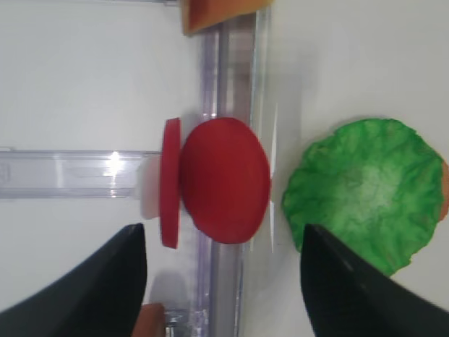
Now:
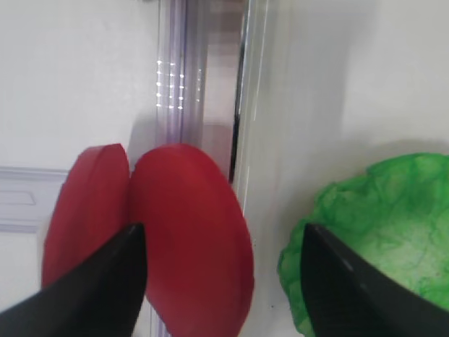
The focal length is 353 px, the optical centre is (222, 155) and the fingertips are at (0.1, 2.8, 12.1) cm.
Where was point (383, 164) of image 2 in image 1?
[344, 128]
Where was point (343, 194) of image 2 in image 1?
[320, 150]
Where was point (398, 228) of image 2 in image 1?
[358, 171]
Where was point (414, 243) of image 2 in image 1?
[370, 181]
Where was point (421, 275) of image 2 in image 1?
[377, 204]
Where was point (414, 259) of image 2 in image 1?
[371, 193]
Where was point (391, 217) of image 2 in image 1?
[352, 164]
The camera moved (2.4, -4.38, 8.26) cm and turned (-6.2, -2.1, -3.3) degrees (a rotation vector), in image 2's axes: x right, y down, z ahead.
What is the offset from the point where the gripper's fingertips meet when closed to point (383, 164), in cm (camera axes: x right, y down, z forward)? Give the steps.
Same point in image 1: (344, 128)
Lens distortion: small
Corrected for the turn = (344, 128) rotated by (6.2, 2.1, 3.3) degrees = (363, 96)
Parallax in y = 96 - 164 = -68 px
Pixels from centre = 96 - 155 = -59 px
Depth = (focal length * move down - pixels from centre * move ahead) / parallax = (353 * (-4.38) - (-59) * 8.26) / (-68) = (-1546.14 - (-487.34)) / (-68) = -1058.8 / (-68) = 15.6 cm
Right of the camera = (x - centre x) * depth / focal length = (383 - 222) * 15.6 / 353 = 7.1 cm
Down from the camera = (y - centre y) * depth / focal length = (164 - 155) * 15.6 / 353 = 0.4 cm
Offset = (right, down, depth) - fingertips = (7.1, 0.4, 15.6) - (0.1, 2.8, 12.1) = (7.0, -2.4, 3.5) cm
Would closing now pinch that exact spot? no
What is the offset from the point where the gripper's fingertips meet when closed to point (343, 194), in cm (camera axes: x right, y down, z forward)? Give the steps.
Same point in image 1: (320, 150)
Lens distortion: small
Corrected for the turn = (320, 150) rotated by (6.2, 2.1, 3.3) degrees = (336, 117)
Parallax in y = 117 - 194 = -77 px
Pixels from centre = 117 - 155 = -38 px
Depth = (focal length * move down - pixels from centre * move ahead) / parallax = (353 * (-4.38) - (-38) * 8.26) / (-77) = (-1546.14 - (-313.88)) / (-77) = -1232.26 / (-77) = 16.0 cm
Right of the camera = (x - centre x) * depth / focal length = (343 - 222) * 16.0 / 353 = 5.5 cm
Down from the camera = (y - centre y) * depth / focal length = (194 - 155) * 16.0 / 353 = 1.8 cm
Offset = (right, down, depth) - fingertips = (5.5, 1.8, 16.0) - (0.1, 2.8, 12.1) = (5.4, -1.0, 3.9) cm
Would closing now pinch that exact spot? no
